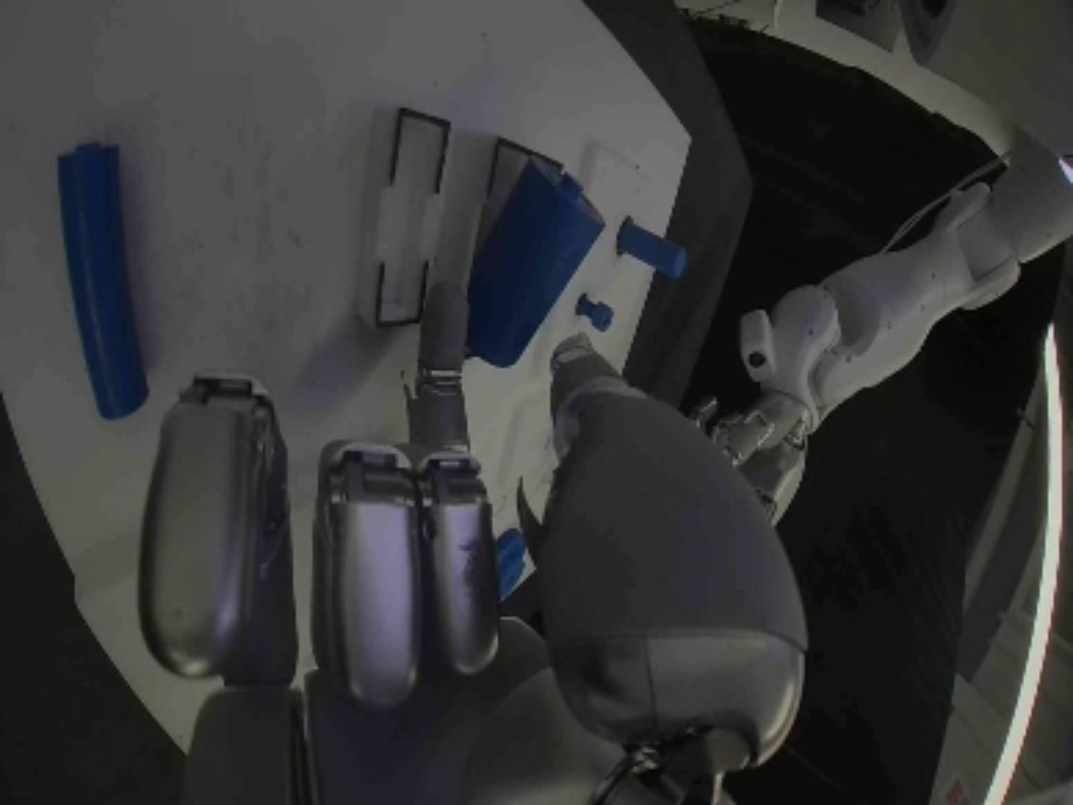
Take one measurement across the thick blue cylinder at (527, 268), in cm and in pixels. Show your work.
Real size ≈ 3.2 cm
Edges: (484, 241), (564, 292)
Size in pixels = √((564 − 484)² + (292 − 241)²) = 95 px
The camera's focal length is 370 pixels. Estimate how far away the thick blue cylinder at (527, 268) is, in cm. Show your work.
Distance = focal length × real size / size in pixels = 370 × 3.2 / 95 = 12.5 cm
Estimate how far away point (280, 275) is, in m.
0.099
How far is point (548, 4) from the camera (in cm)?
12.1
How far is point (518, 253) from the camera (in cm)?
12.1
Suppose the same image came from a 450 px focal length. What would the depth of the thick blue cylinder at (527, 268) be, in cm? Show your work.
Distance = focal length × real size / size in pixels = 450 × 3.2 / 95 = 15.2 cm
